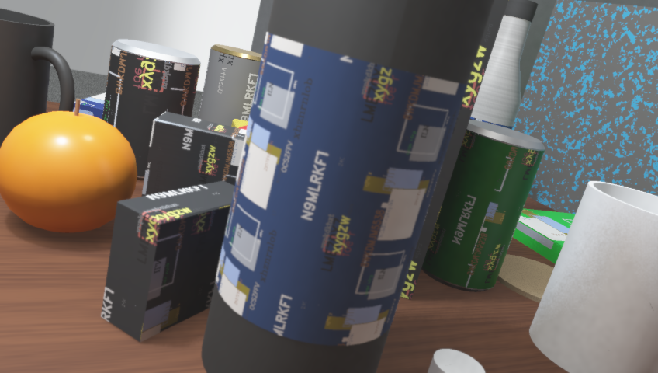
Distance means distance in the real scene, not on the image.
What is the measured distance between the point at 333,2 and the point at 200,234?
0.14 metres

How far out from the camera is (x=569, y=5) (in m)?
0.92

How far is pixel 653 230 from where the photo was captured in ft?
0.98

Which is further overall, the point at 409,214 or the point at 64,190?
the point at 64,190

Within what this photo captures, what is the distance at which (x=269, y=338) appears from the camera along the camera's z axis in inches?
8.78

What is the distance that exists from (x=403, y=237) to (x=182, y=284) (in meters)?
0.12

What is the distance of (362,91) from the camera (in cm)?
19.2

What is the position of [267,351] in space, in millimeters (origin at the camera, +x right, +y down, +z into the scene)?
(-26, 69, 225)

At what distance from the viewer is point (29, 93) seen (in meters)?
0.42

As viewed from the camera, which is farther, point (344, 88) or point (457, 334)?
point (457, 334)

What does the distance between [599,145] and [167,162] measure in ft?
2.46

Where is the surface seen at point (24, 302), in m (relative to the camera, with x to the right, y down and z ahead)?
(-0.151, 0.057, 0.266)

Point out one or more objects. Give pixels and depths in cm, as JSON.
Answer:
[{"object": "mug", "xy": [29, 70], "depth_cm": 41.0}]

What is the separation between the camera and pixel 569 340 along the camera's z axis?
332mm

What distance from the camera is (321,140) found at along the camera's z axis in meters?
0.20

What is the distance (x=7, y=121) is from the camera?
410 millimetres

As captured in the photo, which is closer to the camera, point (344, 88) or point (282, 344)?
point (344, 88)

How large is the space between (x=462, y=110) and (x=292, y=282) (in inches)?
7.03
